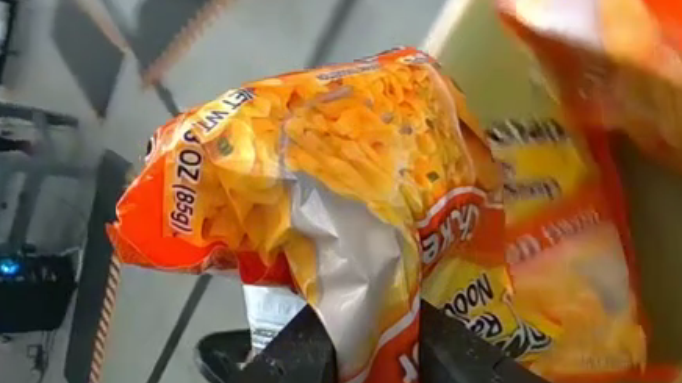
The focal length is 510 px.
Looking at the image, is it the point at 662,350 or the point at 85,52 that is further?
the point at 85,52

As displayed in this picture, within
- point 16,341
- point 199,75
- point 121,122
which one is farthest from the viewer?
point 16,341

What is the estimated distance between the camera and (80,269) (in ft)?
9.958

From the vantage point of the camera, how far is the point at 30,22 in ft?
13.627

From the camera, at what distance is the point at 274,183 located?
8.9 centimetres

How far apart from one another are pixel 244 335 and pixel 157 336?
209.7cm

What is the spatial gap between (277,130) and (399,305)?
0.039 m

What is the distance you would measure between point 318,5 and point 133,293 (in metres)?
1.674

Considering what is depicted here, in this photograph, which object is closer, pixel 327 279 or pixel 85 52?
pixel 327 279

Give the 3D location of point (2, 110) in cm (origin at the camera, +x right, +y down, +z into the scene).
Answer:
(-217.8, -52.3, 318.6)

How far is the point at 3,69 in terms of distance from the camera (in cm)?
469.7

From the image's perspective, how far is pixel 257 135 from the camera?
0.095 m

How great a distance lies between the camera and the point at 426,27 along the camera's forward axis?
1.383 m

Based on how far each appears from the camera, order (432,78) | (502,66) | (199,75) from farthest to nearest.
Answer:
(199,75), (502,66), (432,78)

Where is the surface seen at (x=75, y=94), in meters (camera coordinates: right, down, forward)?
(-1.770, -0.645, 3.341)

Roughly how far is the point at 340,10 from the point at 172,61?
43.42 inches

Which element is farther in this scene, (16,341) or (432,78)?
(16,341)

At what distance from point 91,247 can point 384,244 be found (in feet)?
10.598

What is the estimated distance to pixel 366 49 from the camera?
152.7 cm

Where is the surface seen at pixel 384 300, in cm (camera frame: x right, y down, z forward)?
(0.7, 1.8, 8.3)

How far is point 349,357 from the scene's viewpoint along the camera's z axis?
8.0 centimetres

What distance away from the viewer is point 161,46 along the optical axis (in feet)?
8.160

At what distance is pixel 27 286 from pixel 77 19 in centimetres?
179.5
